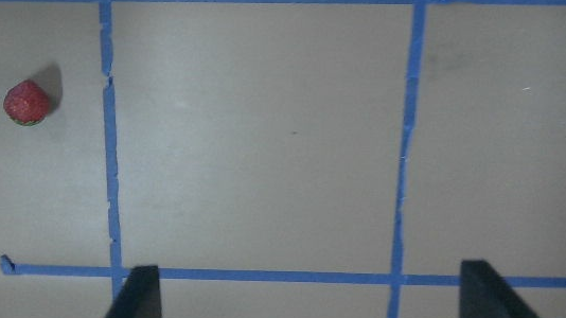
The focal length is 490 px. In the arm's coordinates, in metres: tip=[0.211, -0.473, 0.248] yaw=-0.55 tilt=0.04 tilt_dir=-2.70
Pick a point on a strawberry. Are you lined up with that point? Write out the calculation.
Strawberry: pixel (27, 101)
Where the gripper would land: (293, 127)
Gap right in the image ~ -0.203 m
Gap up in the image ~ 0.029 m
Image right, in the arm's axes = (cos(yaw), sin(yaw)) = (cos(-0.55), sin(-0.55)) = (0.853, -0.523)
Image up, in the arm's axes = (-sin(yaw), cos(yaw)) = (0.523, 0.853)
Move = gap right * image right + gap up * image up = -0.203 * (0.853, -0.523) + 0.029 * (0.523, 0.853) = (-0.158, 0.131) m
Target = tip + move = (0.211, -0.473) + (-0.158, 0.131) = (0.053, -0.342) m
Length of the move = sqrt((-0.158)**2 + 0.131**2) = 0.205 m
Lined up (within 0.02 m)? 0.205 >= 0.02, so no
